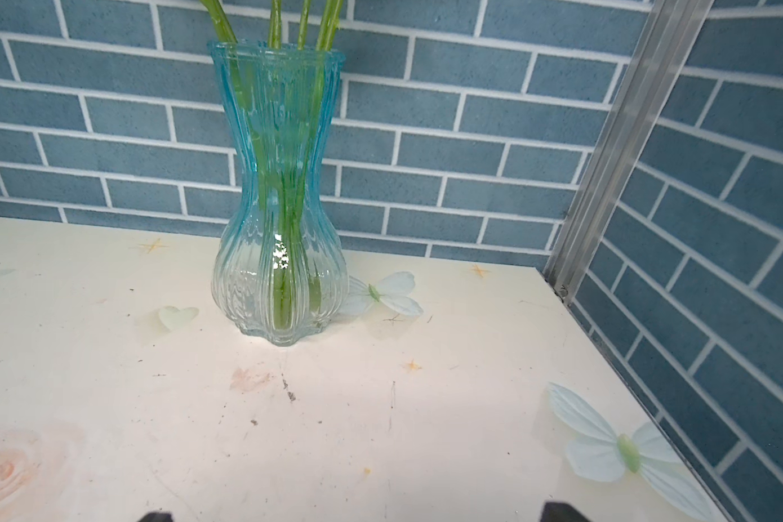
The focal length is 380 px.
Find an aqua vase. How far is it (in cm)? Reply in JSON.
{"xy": [280, 287], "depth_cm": 28.7}
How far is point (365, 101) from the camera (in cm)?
41.2
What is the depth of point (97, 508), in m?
0.205
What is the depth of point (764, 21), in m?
0.297
